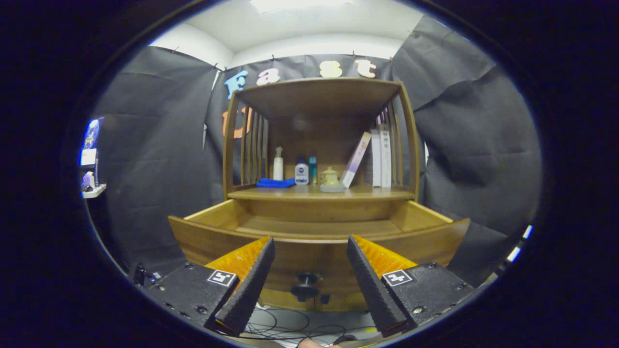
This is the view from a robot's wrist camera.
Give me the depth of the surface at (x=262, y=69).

The surface at (x=262, y=69) sits about 1.03 m away.

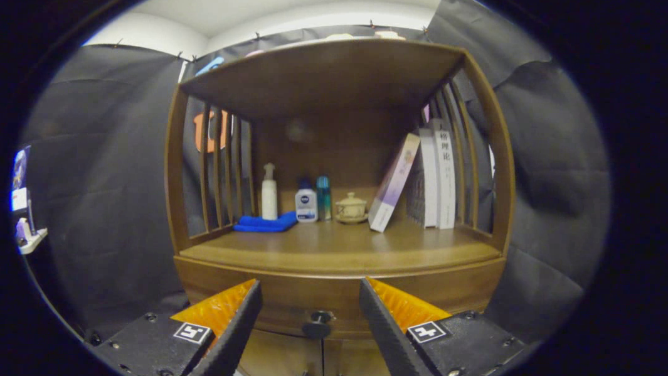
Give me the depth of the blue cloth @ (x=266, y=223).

The blue cloth @ (x=266, y=223) sits about 0.45 m away.

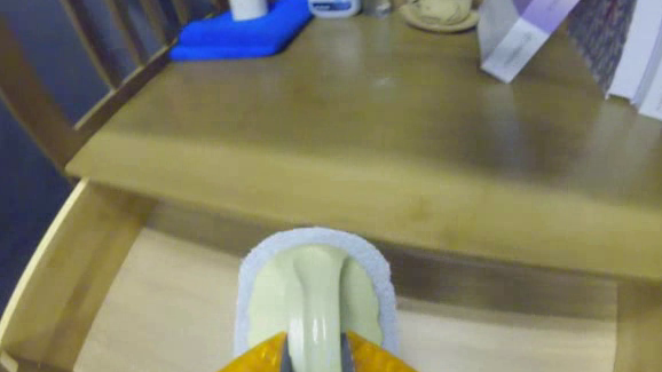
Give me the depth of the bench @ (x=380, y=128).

The bench @ (x=380, y=128) sits about 0.26 m away.

